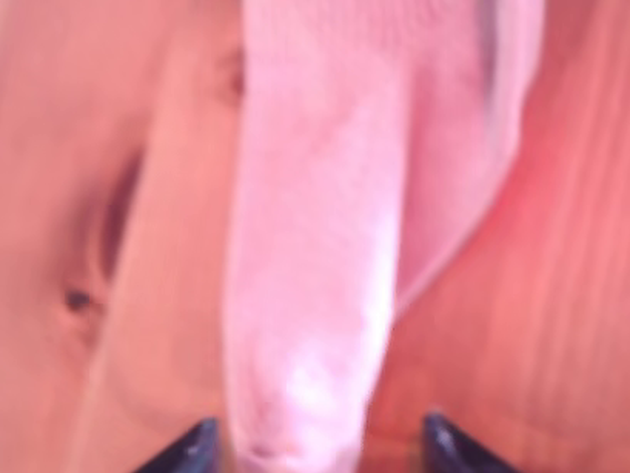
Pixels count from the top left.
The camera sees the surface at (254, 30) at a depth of 163 mm.
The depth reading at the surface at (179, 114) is 166 mm.
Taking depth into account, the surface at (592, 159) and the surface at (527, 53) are 26 mm apart.
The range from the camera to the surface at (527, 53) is 148 mm.
